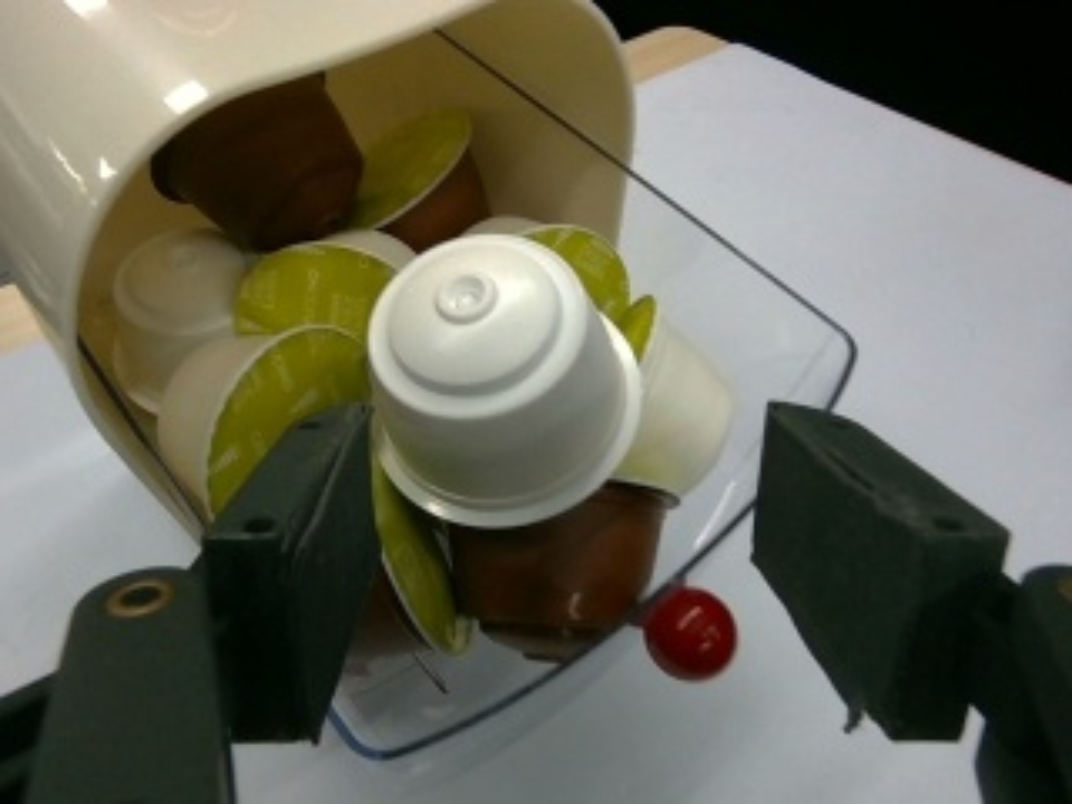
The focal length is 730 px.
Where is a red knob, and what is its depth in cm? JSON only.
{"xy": [691, 634], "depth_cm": 12.9}
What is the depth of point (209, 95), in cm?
10.3
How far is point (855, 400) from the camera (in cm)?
33.6
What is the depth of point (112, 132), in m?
0.106
